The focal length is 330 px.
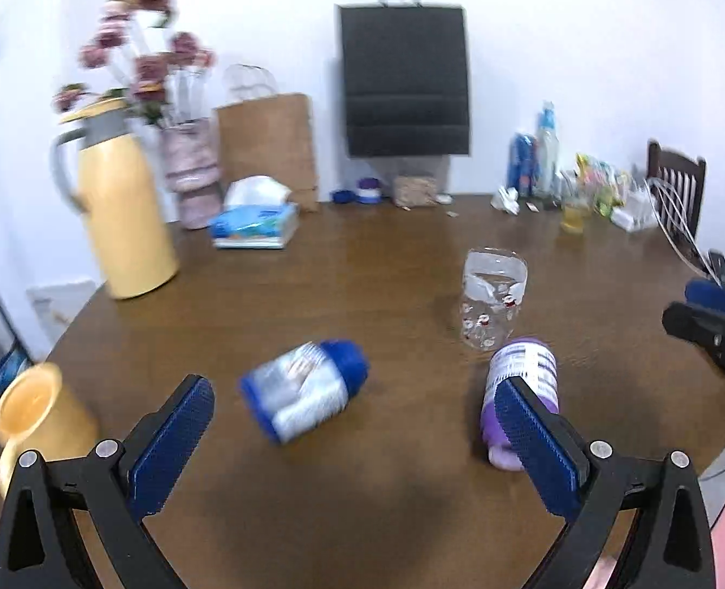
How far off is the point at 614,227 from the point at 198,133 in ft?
3.169

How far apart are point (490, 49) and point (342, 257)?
62.8 cm

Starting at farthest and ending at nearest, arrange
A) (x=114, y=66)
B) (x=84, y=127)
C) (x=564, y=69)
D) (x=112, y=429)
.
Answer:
(x=564, y=69) → (x=114, y=66) → (x=84, y=127) → (x=112, y=429)

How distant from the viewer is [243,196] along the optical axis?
0.565 meters

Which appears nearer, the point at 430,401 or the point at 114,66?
the point at 430,401

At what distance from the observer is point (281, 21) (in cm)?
52.2

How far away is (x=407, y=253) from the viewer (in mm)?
529

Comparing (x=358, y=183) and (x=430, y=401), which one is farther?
(x=358, y=183)

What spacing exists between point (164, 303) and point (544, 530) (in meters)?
0.521

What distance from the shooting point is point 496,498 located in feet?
0.672

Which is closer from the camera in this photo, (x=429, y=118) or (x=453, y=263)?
(x=453, y=263)

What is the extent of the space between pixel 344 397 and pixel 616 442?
0.260m

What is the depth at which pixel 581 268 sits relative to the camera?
480 millimetres

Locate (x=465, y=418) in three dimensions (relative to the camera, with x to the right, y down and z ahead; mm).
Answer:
(91, 110, 273)

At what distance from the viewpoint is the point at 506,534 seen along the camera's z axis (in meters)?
0.178

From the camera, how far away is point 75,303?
82.9 cm

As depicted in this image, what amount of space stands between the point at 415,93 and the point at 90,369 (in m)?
0.695

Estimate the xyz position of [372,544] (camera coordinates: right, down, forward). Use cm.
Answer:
(0.8, 17.4, 18.4)

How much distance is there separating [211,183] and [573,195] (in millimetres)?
773

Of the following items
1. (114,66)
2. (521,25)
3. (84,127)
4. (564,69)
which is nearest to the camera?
(84,127)

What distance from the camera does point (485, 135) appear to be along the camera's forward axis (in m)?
0.726

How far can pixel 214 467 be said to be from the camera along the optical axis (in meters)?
0.232

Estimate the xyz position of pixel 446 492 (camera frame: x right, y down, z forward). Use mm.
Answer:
(64, 151, 215)
